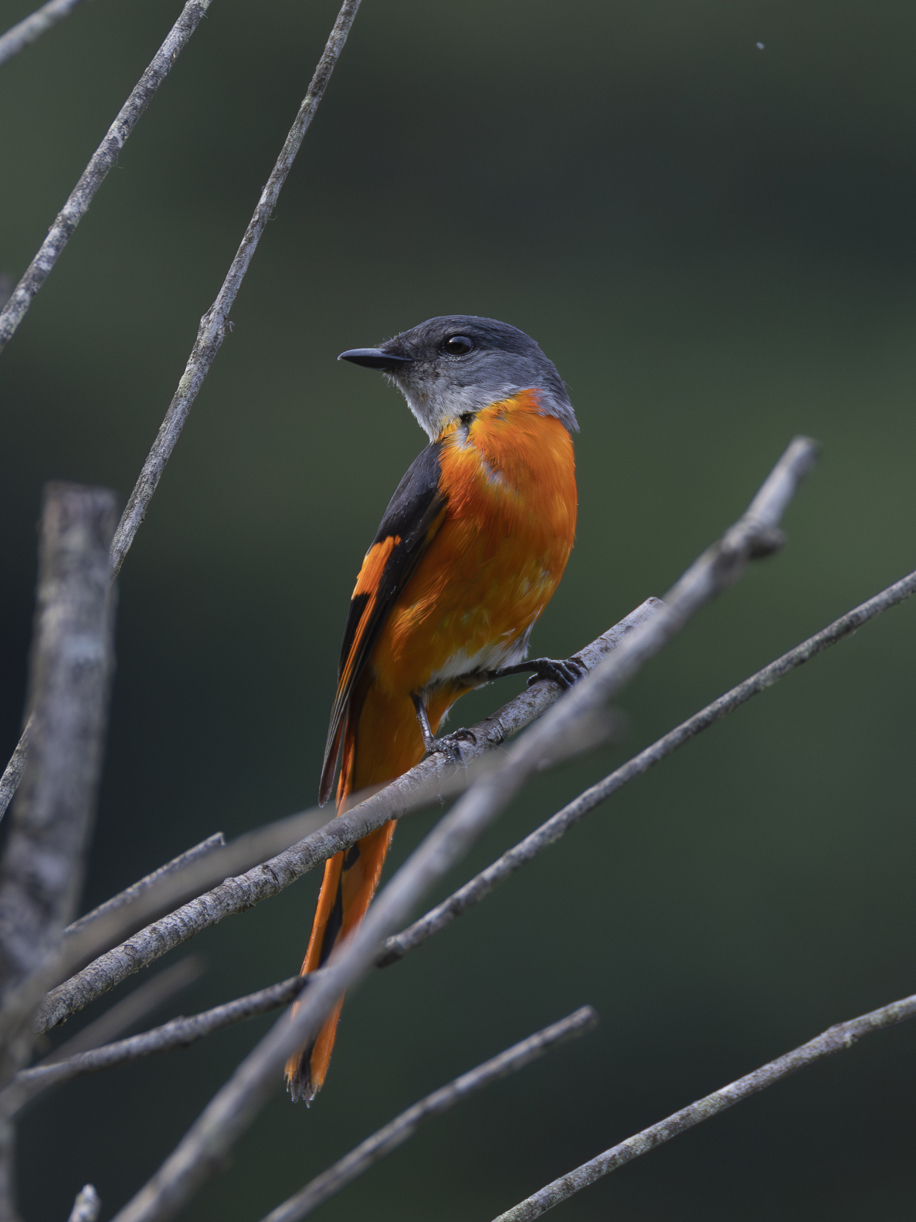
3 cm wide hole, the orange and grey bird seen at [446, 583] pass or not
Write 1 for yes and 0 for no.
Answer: 0
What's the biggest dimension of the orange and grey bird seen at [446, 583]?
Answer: Approximately 17.0 cm
